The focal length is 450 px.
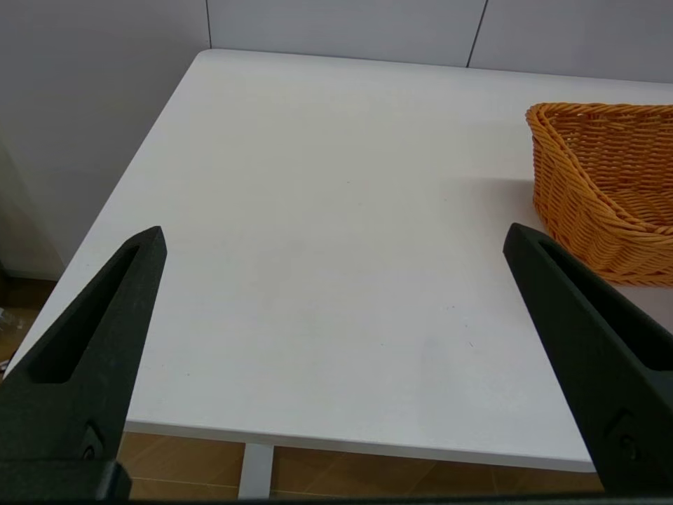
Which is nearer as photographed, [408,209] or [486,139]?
[408,209]

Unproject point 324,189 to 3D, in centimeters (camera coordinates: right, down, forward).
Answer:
(-1.3, -6.5, 46.8)

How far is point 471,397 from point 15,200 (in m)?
1.071

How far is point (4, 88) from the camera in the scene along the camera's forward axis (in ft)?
2.533

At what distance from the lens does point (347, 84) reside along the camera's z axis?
0.646 meters

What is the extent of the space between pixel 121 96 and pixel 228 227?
1.709 ft

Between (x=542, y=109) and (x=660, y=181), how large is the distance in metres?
0.161

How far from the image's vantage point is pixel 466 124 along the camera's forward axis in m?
0.596

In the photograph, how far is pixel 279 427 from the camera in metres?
0.285

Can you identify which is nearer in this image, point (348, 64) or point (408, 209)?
point (408, 209)

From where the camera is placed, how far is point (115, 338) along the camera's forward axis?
0.268 ft

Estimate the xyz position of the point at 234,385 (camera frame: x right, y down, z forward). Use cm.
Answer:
(-7.0, 9.0, 30.2)

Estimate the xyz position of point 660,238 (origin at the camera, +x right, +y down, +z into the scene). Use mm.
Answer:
(228, -10, 332)

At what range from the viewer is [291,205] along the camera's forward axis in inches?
17.48

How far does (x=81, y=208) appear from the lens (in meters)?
0.972

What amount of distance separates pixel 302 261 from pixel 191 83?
0.365 meters

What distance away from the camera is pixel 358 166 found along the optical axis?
0.504 meters

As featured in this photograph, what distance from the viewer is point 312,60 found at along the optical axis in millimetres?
696

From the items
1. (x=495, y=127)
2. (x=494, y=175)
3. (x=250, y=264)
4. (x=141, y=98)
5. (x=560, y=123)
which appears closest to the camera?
(x=250, y=264)

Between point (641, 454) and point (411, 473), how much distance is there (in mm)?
1005

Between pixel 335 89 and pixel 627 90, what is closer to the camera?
pixel 335 89

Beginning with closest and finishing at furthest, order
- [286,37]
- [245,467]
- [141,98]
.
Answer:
[286,37] < [141,98] < [245,467]

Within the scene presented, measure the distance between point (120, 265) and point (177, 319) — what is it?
0.254m
